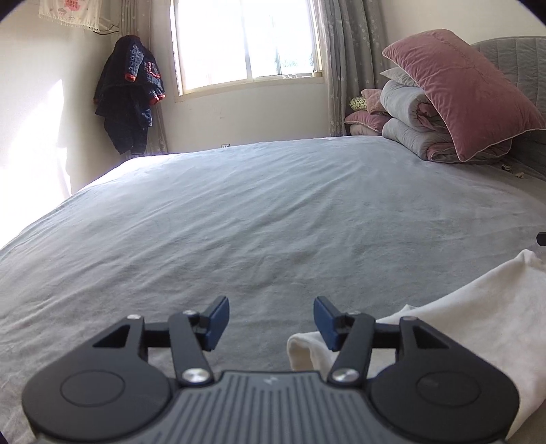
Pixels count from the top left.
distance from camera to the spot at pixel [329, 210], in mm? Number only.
459
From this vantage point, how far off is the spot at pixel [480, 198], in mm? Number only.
444
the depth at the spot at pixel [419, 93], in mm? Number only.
718
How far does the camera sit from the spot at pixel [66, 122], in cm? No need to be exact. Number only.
135
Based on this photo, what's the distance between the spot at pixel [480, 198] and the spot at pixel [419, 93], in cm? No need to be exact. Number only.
53
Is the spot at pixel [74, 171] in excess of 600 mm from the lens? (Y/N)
Y
